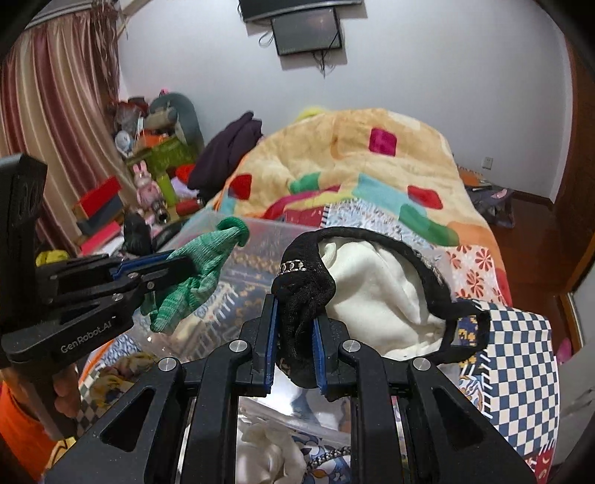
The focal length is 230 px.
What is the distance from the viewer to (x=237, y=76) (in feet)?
4.090

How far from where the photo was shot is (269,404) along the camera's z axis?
15.3cm

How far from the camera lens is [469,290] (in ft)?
0.748

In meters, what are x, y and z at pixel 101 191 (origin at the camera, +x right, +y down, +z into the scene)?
(-0.960, -0.284, 0.846)

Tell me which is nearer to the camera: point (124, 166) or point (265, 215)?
point (265, 215)

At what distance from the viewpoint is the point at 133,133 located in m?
1.414

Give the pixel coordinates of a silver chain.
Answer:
(293, 266)

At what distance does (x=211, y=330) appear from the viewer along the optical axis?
0.714 feet

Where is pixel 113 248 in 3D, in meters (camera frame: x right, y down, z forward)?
(-0.683, 0.006, 0.697)

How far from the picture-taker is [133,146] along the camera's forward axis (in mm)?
1256

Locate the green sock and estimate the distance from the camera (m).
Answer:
(202, 268), 0.158 m

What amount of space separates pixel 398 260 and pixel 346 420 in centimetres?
12.7

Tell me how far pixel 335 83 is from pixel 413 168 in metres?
1.012

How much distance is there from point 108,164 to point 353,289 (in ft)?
6.477

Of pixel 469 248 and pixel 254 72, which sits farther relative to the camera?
pixel 254 72

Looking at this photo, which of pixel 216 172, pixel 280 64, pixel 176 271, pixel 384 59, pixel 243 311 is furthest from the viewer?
pixel 280 64

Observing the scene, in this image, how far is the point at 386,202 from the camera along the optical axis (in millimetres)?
394

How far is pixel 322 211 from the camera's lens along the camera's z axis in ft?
1.136

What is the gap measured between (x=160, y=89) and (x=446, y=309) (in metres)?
2.205
